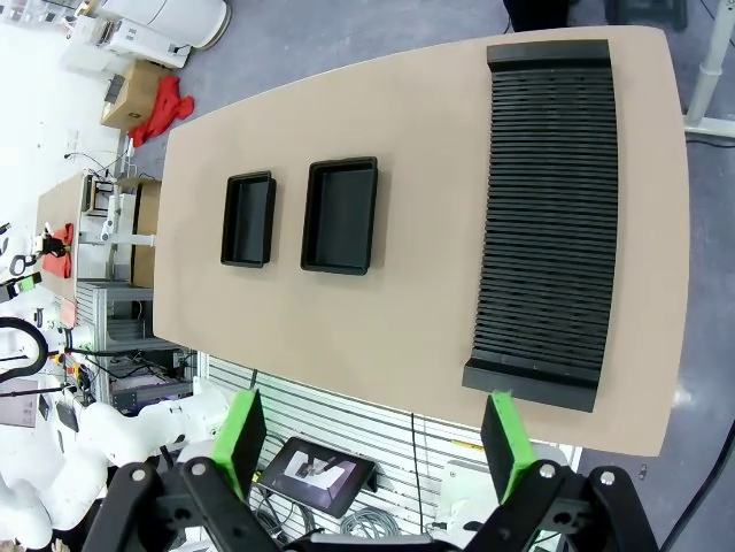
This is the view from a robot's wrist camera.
- From where this photo was taken, how far away is the surface at (643,317)?
[A] 208 cm [B] 95 cm [C] 20 cm [D] 44 cm
- D
- Which one is more distant from the lens: the surface at (61,236) or the surface at (546,238)?
[A] the surface at (546,238) [B] the surface at (61,236)
- B
- Camera distance of the surface at (169,381)?
[A] 103 cm [B] 230 cm [C] 154 cm
- B
- Tell me the distance from the viewpoint to the surface at (125,137).
[A] 532 cm [B] 305 cm
- B
- What is the direct line distance between the surface at (546,238) and the surface at (169,158)?
[A] 62 cm [B] 165 cm [C] 101 cm
- C
- Looking at this photo, is the surface at (169,158) or the surface at (94,64) farther from where the picture was taken?
[A] the surface at (169,158) [B] the surface at (94,64)
- B
- How far is the surface at (169,381) to the surface at (61,236)?
[A] 112 cm [B] 176 cm
- A
- How far is the surface at (94,64) away from the surface at (643,317)?
[A] 376 cm [B] 1543 cm [C] 186 cm [D] 762 cm
- A
